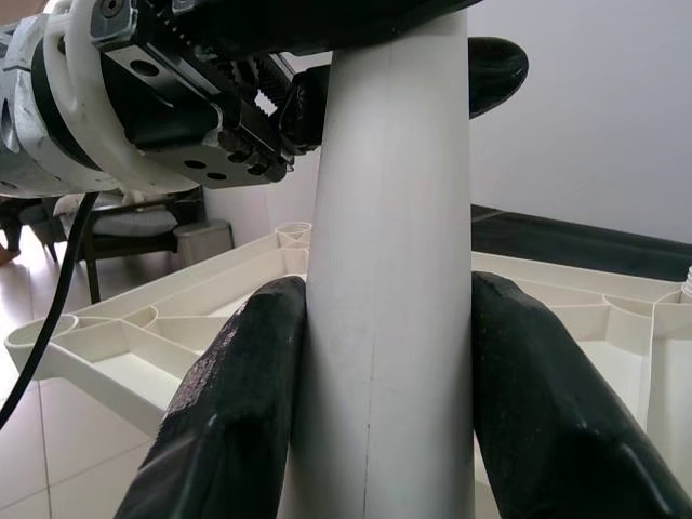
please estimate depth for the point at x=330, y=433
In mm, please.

74

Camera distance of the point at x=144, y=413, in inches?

10.8

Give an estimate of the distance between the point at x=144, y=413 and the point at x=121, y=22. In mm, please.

251

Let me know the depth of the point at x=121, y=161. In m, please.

0.124

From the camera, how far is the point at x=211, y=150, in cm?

11.5

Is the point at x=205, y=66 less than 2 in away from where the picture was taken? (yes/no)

No.

